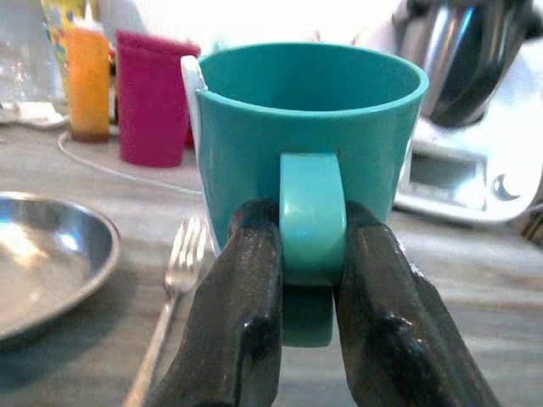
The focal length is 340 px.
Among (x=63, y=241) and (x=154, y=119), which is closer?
(x=63, y=241)

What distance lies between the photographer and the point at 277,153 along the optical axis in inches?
3.58

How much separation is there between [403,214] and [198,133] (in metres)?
0.40

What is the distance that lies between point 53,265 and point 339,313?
0.21 meters

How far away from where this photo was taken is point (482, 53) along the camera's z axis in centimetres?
40.9

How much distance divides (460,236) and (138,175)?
1.314 ft

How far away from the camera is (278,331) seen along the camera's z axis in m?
0.06

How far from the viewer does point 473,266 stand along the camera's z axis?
347mm

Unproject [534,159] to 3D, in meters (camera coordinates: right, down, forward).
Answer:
(0.361, -0.054, 0.463)

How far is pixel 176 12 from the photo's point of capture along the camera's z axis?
2.239ft

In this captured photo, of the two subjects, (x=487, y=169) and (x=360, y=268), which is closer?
(x=360, y=268)

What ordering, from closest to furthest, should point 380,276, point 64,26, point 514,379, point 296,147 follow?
point 380,276 < point 296,147 < point 514,379 < point 64,26

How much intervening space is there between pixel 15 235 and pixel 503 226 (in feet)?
1.84

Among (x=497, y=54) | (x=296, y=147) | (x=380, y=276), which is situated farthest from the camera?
(x=497, y=54)

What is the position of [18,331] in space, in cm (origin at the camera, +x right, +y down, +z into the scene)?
(-11.0, 5.7, 14.9)

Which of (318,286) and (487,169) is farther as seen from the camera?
(487,169)

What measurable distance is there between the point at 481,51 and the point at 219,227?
43.9 cm

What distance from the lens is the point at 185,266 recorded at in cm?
25.1

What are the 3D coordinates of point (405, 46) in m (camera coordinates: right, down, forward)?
(0.212, -0.238, 0.529)

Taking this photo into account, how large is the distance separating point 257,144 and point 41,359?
6.38 inches

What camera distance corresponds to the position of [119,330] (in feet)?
0.63

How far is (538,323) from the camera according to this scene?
0.894 feet

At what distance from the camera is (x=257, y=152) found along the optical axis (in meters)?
0.09
